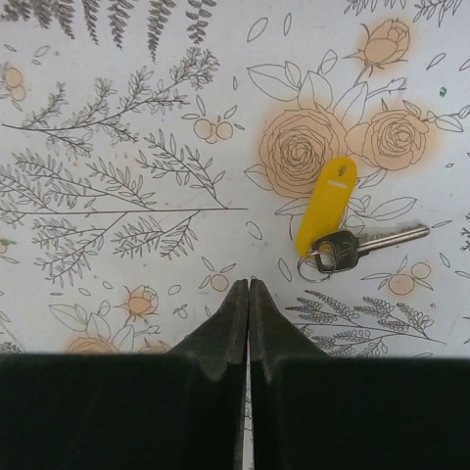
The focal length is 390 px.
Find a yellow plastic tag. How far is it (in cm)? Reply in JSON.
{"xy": [338, 175], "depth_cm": 16.8}
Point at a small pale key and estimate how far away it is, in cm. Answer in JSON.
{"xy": [349, 247], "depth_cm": 17.7}
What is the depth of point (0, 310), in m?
0.23
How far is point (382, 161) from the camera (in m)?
0.17
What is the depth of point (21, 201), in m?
0.21
